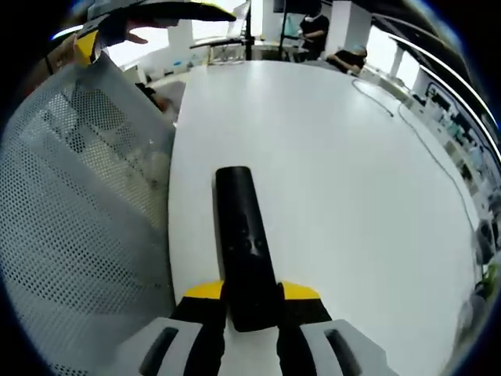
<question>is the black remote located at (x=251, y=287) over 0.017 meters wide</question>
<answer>yep</answer>
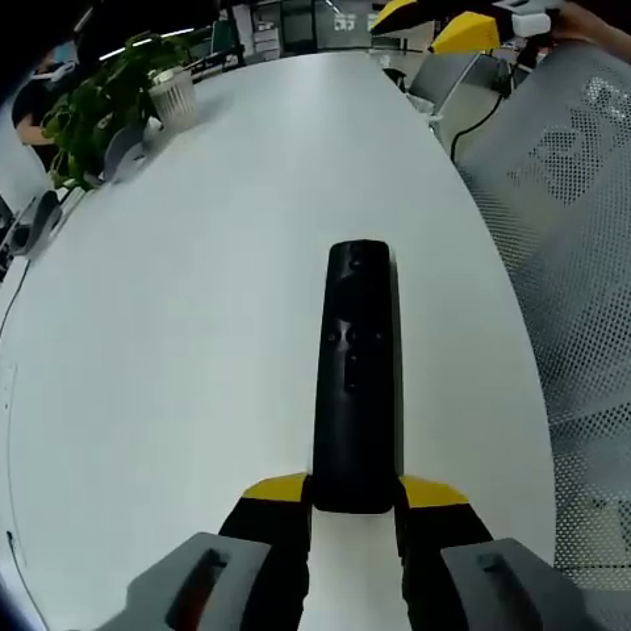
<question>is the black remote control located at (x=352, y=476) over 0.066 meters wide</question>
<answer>nope</answer>
